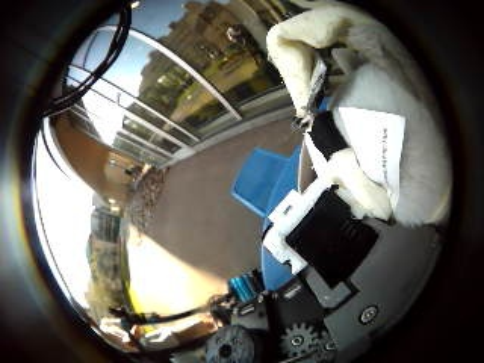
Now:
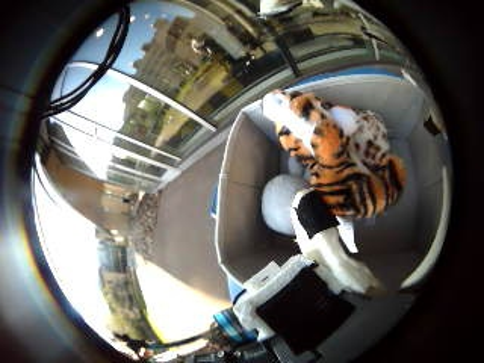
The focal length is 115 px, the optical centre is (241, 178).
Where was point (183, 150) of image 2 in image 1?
[203, 131]
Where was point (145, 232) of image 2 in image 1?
[146, 205]
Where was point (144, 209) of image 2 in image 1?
[147, 183]
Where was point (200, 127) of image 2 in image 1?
[225, 113]
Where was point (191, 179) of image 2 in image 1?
[205, 161]
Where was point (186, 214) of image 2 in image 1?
[195, 193]
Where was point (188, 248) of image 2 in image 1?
[191, 226]
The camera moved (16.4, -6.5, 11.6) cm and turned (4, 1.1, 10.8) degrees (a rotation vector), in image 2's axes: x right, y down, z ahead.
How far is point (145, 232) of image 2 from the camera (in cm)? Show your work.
Match in image 1: (146, 205)
Lens distortion: too large to triangulate
Estimated depth ≈ 352.8 cm
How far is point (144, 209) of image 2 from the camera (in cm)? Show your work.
Match in image 1: (147, 183)
Lens distortion: too large to triangulate
Estimated depth ≈ 400.1 cm
